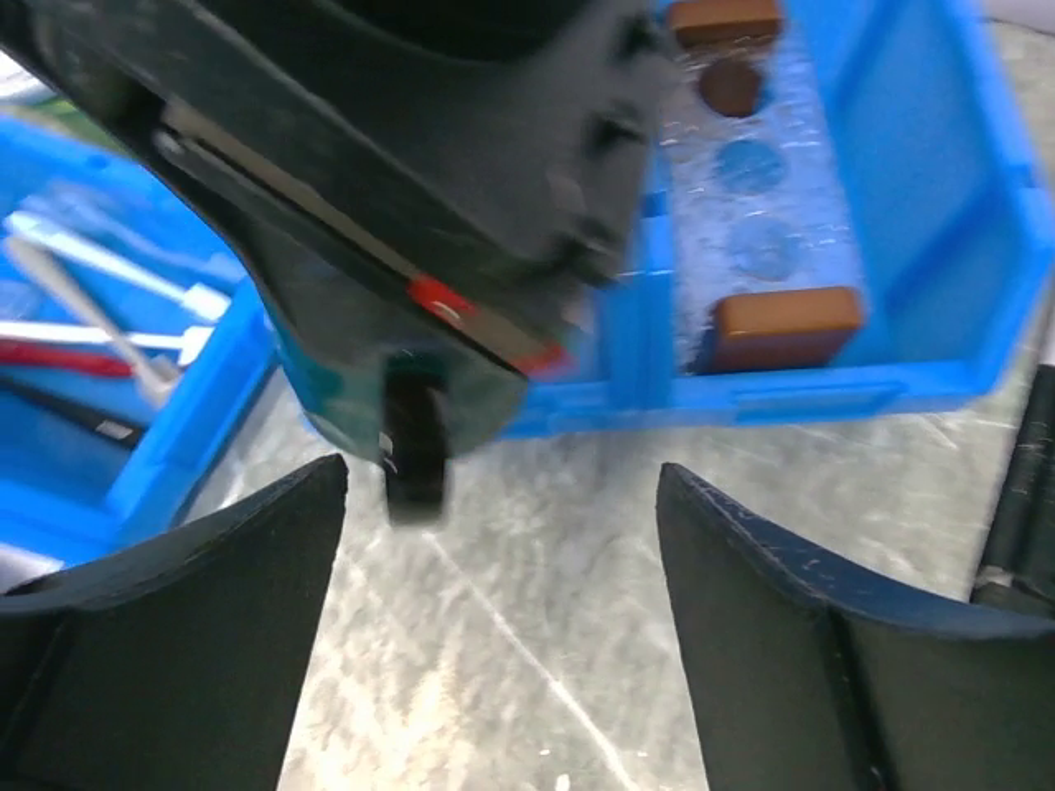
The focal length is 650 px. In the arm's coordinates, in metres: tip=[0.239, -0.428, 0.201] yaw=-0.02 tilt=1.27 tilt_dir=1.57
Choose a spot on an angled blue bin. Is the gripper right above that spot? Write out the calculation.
Angled blue bin: at (858, 393)
Going straight down, the gripper lands at: (499, 476)
Error right in the picture ~ 0.143 m
Error up in the picture ~ 0.072 m
Picture right, in the arm's axes = (cos(yaw), sin(yaw)) = (cos(-0.02), sin(-0.02)) = (1.000, -0.020)
Picture up, in the arm's axes = (-sin(yaw), cos(yaw)) = (0.020, 1.000)
Move = error right * picture right + error up * picture up = 0.143 * (1.000, -0.020) + 0.072 * (0.020, 1.000) = (0.144, 0.069) m
Goal = tip + move = (0.239, -0.428) + (0.144, 0.069) = (0.383, -0.359) m
Distance to move = sqrt(0.144**2 + 0.069**2) = 0.160 m
Lined up (within 0.02 m)? 0.160 >= 0.02, so no
